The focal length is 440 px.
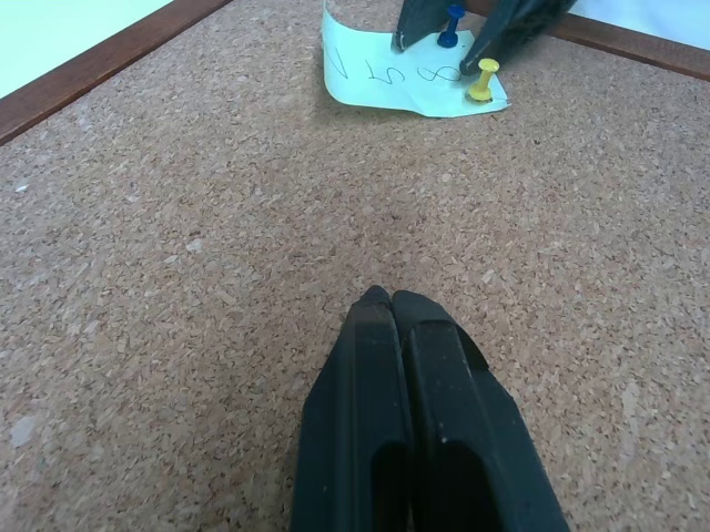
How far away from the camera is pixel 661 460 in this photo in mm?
88

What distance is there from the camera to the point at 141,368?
0.10 metres

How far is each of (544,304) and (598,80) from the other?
107 millimetres

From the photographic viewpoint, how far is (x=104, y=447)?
3.41 inches

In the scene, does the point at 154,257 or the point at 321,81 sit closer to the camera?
the point at 154,257

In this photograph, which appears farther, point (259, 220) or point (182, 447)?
point (259, 220)

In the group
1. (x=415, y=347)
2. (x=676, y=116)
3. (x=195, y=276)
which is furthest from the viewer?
(x=676, y=116)

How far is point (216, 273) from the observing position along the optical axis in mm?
110

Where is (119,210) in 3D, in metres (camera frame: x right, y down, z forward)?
(-0.066, -0.016, 0.121)

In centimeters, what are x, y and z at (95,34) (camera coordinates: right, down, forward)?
(-10.2, -9.3, 17.0)

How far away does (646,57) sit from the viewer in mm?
170

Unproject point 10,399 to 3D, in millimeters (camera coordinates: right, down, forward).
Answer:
(-73, 28, 91)

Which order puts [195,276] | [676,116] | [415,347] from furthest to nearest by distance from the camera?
[676,116]
[195,276]
[415,347]

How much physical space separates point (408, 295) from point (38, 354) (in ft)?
0.28

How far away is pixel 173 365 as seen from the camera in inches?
3.80

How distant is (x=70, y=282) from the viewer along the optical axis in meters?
0.11

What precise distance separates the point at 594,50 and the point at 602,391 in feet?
0.48

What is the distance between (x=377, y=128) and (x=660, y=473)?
118mm

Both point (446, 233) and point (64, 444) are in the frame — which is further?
point (446, 233)

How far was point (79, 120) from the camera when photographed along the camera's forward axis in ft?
0.47

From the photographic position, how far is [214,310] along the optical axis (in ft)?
0.34

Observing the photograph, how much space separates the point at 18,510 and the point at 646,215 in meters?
0.17

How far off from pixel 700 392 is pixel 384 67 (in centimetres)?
13.9
